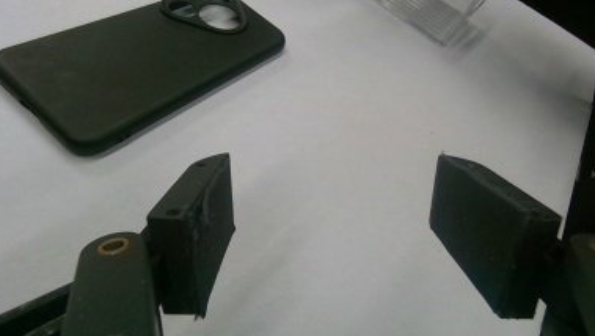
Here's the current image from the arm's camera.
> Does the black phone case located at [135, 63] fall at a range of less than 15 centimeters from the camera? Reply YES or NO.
NO
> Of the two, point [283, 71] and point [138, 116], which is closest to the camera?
point [138, 116]
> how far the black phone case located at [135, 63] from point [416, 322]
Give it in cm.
20.8 centimeters
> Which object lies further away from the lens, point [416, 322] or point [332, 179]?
point [332, 179]
